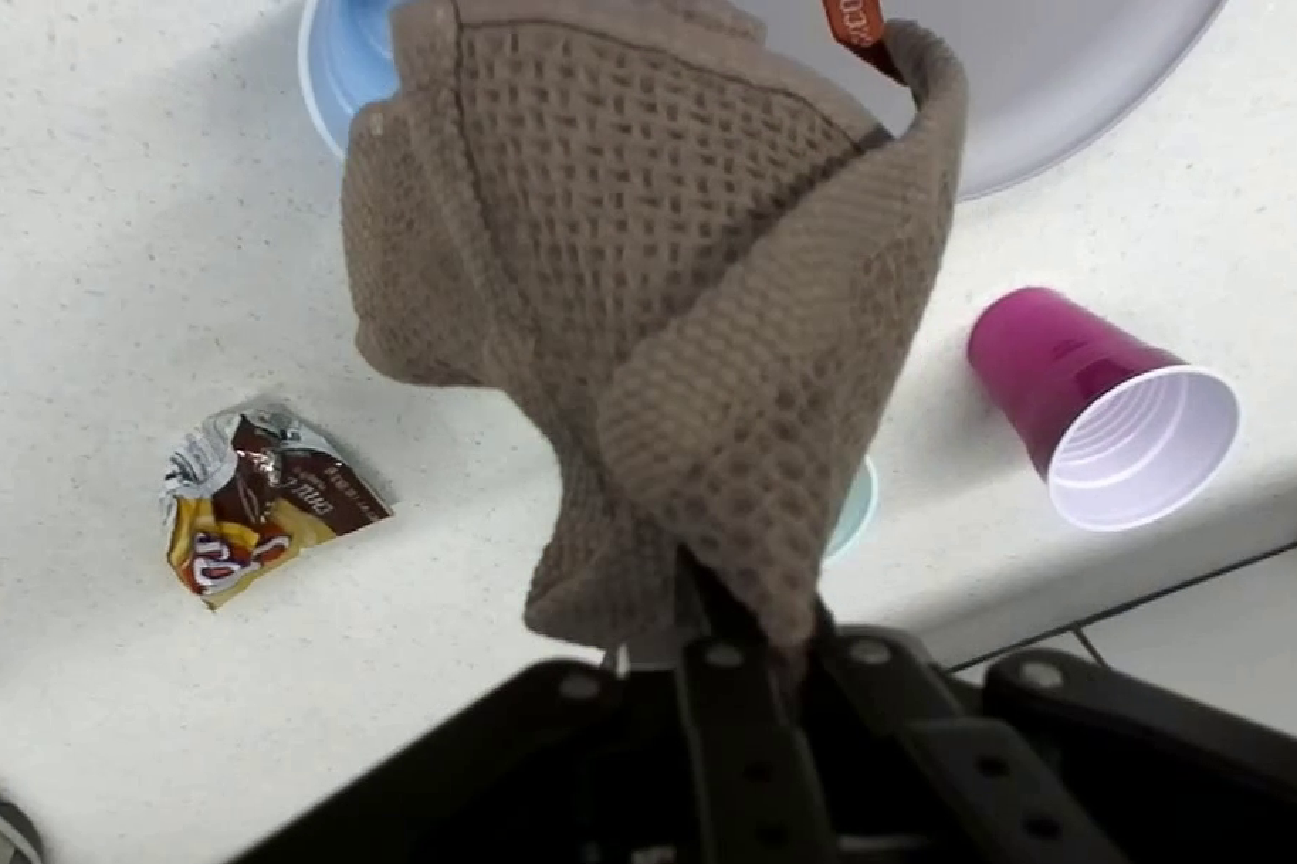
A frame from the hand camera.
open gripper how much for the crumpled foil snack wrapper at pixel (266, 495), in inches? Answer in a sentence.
For the crumpled foil snack wrapper at pixel (266, 495), the width is 3.7 in.
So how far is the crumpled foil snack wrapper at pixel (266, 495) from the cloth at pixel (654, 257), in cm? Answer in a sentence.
The distance separating the crumpled foil snack wrapper at pixel (266, 495) and the cloth at pixel (654, 257) is roughly 39.3 cm.
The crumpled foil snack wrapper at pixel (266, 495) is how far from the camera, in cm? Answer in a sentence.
Relative to the camera, the crumpled foil snack wrapper at pixel (266, 495) sits at a depth of 51.0 cm.
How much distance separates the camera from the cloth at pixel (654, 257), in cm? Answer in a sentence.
In this image, the depth of the cloth at pixel (654, 257) is roughly 15.1 cm.
